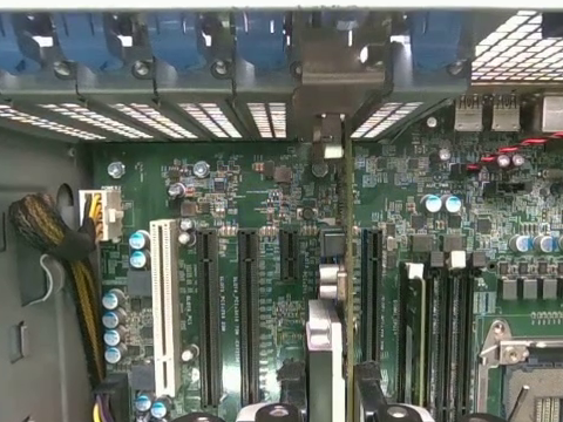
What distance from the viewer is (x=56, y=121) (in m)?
0.166

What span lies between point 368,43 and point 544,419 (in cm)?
22.3

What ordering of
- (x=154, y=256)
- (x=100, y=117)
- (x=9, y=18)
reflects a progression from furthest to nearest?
(x=154, y=256), (x=100, y=117), (x=9, y=18)

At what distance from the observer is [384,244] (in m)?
0.232

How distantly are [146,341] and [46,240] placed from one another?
90 millimetres

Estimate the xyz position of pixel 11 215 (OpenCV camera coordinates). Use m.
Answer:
(-0.095, 0.002, 0.166)

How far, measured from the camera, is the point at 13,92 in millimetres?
124

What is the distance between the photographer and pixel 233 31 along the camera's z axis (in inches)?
4.36

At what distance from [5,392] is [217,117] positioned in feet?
0.415

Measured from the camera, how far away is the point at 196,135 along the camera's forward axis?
0.695ft

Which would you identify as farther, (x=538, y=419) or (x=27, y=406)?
(x=538, y=419)

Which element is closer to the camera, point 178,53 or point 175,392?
point 178,53

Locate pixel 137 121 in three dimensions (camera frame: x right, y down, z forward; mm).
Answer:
(-52, -32, 170)

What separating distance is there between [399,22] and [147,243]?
16.0 cm

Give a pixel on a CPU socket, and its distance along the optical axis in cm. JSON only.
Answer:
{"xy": [549, 382], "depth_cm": 23.0}

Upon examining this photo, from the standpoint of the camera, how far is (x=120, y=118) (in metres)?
0.163

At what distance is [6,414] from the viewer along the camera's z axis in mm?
169

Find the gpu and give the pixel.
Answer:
(330,337)

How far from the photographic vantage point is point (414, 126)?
0.230m
